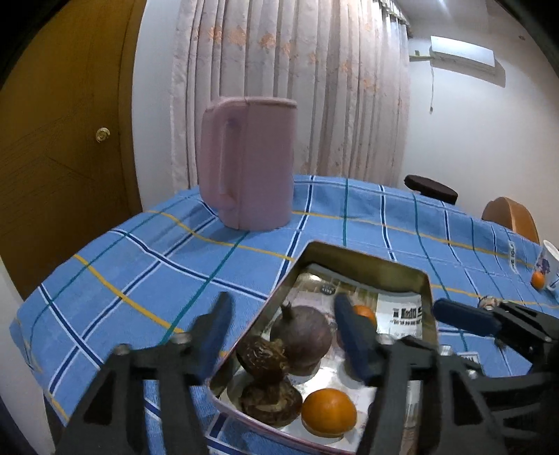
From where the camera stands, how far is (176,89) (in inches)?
22.86

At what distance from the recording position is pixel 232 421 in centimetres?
11.3

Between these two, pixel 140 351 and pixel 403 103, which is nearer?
pixel 140 351

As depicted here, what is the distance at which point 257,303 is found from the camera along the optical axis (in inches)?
8.67

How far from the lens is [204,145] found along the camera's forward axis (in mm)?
244

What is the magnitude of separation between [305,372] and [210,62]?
3.232ft

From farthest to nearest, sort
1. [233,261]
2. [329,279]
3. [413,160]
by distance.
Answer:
[413,160]
[233,261]
[329,279]

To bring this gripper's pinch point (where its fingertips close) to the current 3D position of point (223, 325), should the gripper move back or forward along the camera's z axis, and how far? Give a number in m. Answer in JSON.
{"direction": "back", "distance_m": 0.029}

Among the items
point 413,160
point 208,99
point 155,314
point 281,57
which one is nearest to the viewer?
point 155,314

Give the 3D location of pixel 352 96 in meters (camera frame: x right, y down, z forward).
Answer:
(0.504, -1.031, 1.214)

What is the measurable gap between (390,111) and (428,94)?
757 millimetres

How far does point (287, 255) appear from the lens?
0.982 ft

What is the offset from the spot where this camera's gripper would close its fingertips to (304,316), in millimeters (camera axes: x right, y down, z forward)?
(17, 20, 21)

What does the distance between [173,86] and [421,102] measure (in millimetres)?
2603

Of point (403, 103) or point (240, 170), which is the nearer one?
point (240, 170)

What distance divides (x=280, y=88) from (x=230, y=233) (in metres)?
0.98

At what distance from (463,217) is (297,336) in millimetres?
464

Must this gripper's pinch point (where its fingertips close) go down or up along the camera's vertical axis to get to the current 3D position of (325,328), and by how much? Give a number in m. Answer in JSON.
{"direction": "down", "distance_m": 0.030}

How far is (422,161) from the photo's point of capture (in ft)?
6.77

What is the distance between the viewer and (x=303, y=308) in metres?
0.16

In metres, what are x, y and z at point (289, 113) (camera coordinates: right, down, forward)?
(0.012, -0.193, 0.285)

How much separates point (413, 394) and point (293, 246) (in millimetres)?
252

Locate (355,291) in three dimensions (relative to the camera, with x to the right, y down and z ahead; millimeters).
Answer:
(88, 60, 240)

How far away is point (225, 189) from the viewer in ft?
1.08

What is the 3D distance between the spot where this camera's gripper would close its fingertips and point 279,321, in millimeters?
33

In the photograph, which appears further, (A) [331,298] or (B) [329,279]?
(B) [329,279]

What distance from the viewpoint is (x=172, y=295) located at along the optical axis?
0.682 ft
